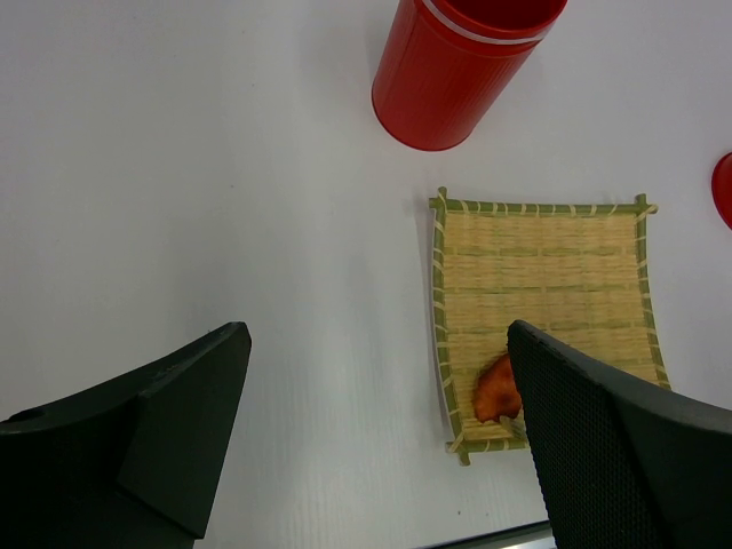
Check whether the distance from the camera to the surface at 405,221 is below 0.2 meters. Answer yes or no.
no
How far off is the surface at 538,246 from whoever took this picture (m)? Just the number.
0.406
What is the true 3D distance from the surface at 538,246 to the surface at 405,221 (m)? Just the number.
0.124
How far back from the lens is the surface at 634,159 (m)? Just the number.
0.455
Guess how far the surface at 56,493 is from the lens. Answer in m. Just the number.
0.063
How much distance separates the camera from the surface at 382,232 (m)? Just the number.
0.389
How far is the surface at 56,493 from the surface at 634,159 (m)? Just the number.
0.524
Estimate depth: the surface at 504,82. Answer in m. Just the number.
0.334
